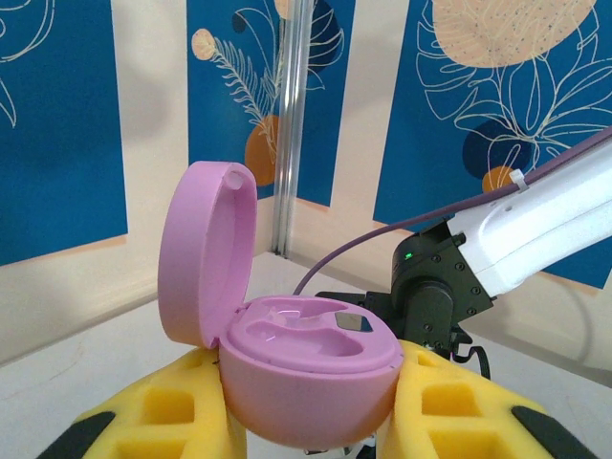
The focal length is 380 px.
Input: Tell me how far it is between the pink charging case located at [311, 368] and the point at [524, 362]. Answer in a sentence.
Output: A string stretched from the pink charging case located at [311, 368] to the point at [524, 362] would measure 67.2 centimetres.
Input: farther from camera: the pink charging case located at [311, 368] than the point at [124, 207]?
Output: No.
Input: Report the depth value at the point at [213, 184]. Answer in a sentence.
Output: The range from the camera to the point at [213, 184] is 7.6 centimetres.
Input: What's the depth to the point at [254, 123]? Answer in a sentence.
Output: Judging by eye, the point at [254, 123] is 80.4 centimetres from the camera.
Input: What's the as-the-crow-flies distance from the point at [286, 400] to the point at [254, 123]? Answer in a sentence.
Output: The actual distance between the point at [286, 400] and the point at [254, 123] is close to 78.6 centimetres.
Input: quick check: the point at [286, 400] or the point at [524, 362] closer to cam? Answer in a sentence.
Output: In the depth comparison of the point at [286, 400] and the point at [524, 362], the closer one is the point at [286, 400].
Input: How far is the point at [590, 38] from me, looking through this camera? Tell me briefly.
Output: The point at [590, 38] sits 54.7 centimetres from the camera.
Input: Camera-to-point at [195, 303] range? Answer in a sentence.
Output: Relative to the camera, the point at [195, 303] sits at a depth of 7.4 centimetres.
